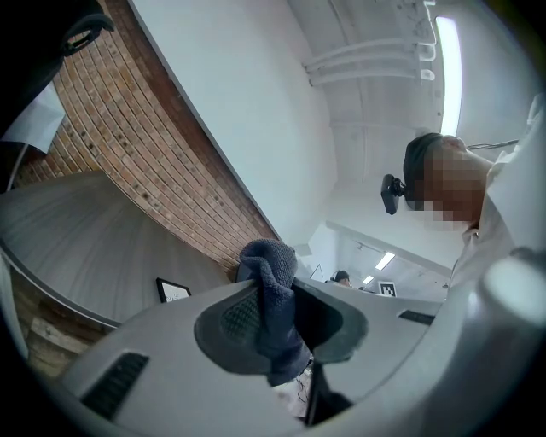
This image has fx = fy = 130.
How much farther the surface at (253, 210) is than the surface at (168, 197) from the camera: 0.59 m.
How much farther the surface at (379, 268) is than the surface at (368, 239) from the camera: 1.59 m.
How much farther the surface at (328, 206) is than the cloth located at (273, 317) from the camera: 1.98 m.
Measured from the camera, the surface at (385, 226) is 1.44 m away.
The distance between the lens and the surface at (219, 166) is 0.93 m.
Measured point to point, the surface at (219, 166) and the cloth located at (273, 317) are 1.06 m apart.
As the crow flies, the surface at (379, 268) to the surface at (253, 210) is 4.16 m.
